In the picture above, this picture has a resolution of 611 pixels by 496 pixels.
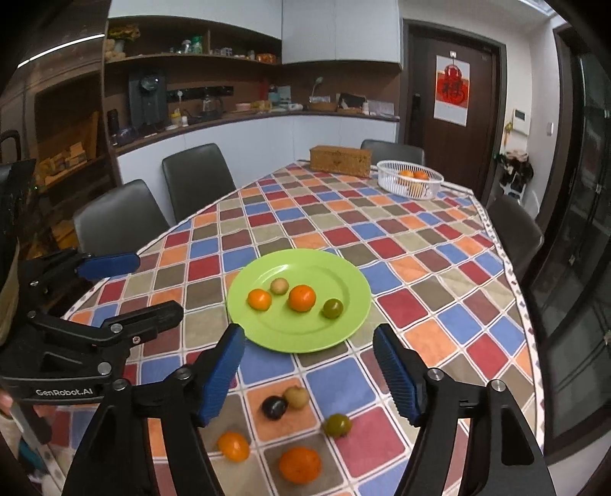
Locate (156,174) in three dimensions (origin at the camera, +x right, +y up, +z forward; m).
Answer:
(-0.729, 0.424, 0.894)

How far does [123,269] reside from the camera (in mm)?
152

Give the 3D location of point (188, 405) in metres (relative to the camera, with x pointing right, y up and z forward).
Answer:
(-0.042, -0.049, 0.063)

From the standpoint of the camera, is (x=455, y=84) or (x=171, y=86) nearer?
(x=171, y=86)

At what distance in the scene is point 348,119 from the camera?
166.4 cm

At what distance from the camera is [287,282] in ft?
1.215

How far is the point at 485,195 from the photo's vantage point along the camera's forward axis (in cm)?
169.6

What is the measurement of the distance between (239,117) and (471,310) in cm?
158.1

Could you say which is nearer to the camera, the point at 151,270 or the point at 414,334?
the point at 414,334

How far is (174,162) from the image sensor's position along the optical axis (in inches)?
36.44

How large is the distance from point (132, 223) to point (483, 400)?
40.16 inches

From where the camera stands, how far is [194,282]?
0.402 metres

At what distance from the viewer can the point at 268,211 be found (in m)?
0.635

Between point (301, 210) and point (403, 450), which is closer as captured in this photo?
point (403, 450)

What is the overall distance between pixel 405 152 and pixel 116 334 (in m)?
1.351

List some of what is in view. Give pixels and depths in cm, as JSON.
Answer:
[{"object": "small green fruit", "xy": [333, 308], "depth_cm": 32.2}, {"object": "round orange citrus fruit", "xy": [301, 298], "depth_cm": 33.0}]

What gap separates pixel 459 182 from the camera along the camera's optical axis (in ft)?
6.327

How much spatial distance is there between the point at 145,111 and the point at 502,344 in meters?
1.795
